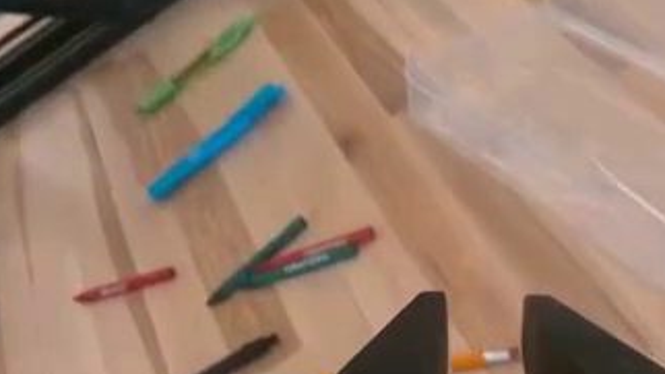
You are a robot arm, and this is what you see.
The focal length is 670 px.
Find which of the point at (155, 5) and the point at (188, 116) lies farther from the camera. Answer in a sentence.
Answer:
Looking at the point at (155, 5) and the point at (188, 116), the one further back is the point at (155, 5).
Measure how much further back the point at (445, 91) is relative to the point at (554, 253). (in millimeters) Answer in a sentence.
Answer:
In this image, the point at (445, 91) is behind the point at (554, 253) by roughly 98 millimeters.
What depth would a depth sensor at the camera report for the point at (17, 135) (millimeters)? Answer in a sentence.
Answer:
The image puts the point at (17, 135) at a depth of 681 millimeters.
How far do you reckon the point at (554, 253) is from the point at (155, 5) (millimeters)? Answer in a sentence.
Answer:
As the crow flies, the point at (554, 253) to the point at (155, 5) is 476 millimeters.
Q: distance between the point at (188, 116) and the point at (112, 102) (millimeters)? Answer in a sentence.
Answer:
Taking depth into account, the point at (188, 116) and the point at (112, 102) are 98 millimeters apart.
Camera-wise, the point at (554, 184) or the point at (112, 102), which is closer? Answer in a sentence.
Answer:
Out of the point at (554, 184) and the point at (112, 102), closest to the camera is the point at (554, 184).
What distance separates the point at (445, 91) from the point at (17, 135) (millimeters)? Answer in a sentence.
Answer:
distance from the point at (445, 91) to the point at (17, 135) is roughly 428 millimeters
